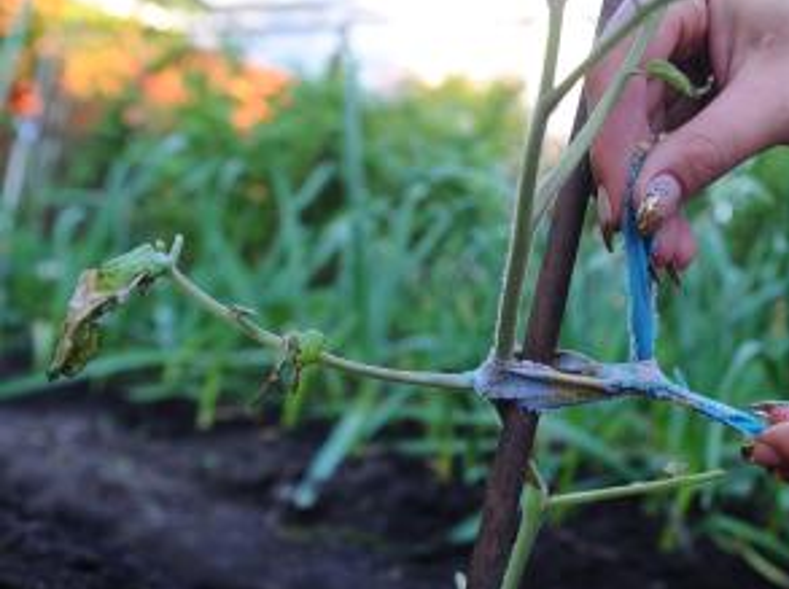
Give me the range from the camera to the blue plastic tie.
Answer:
22.6 inches
